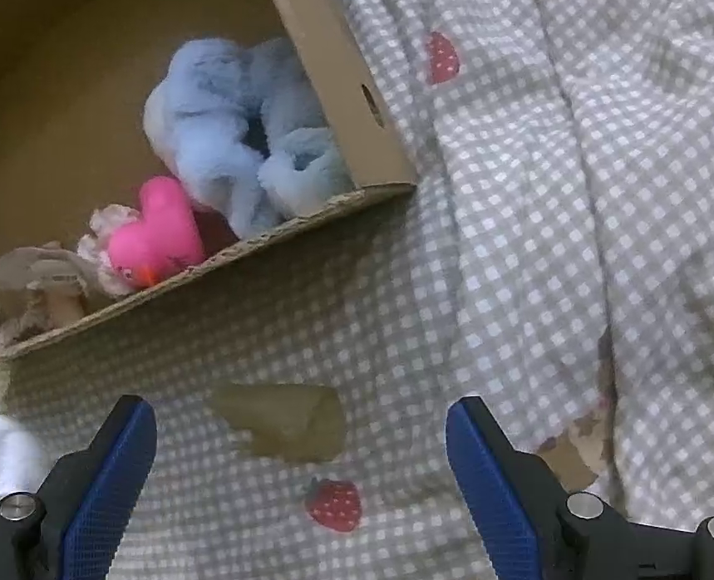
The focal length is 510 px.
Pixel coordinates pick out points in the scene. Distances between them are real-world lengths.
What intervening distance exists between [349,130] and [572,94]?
0.11 m

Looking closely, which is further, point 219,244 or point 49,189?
point 49,189

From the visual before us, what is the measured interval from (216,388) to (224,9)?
176 millimetres

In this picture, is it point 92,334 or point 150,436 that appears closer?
point 150,436

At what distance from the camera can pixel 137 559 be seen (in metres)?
0.21

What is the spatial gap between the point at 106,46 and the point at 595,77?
0.799 feet

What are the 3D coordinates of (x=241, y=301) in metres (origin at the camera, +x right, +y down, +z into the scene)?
(-0.047, 0.005, 0.203)

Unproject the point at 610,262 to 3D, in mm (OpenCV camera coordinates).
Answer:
(78, -8, 143)

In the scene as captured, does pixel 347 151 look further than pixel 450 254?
No

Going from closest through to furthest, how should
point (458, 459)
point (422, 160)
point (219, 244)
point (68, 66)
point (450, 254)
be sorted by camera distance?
point (458, 459) < point (450, 254) < point (422, 160) < point (219, 244) < point (68, 66)

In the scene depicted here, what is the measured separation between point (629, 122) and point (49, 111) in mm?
297

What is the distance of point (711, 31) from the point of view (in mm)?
142

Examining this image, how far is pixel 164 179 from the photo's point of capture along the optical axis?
20.5 centimetres

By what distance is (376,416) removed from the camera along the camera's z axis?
17.6 centimetres

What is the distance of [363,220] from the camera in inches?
7.54

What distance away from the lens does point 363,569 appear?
16.6 centimetres

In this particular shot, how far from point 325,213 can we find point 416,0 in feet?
0.44

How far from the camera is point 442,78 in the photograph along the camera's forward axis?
0.609 ft

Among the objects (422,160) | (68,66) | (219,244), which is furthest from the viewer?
(68,66)

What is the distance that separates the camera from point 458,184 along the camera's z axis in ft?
0.55

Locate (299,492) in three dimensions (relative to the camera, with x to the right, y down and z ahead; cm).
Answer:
(-2.1, 7.8, 18.6)

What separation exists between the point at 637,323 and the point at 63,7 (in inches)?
12.26

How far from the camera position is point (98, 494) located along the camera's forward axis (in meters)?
0.08
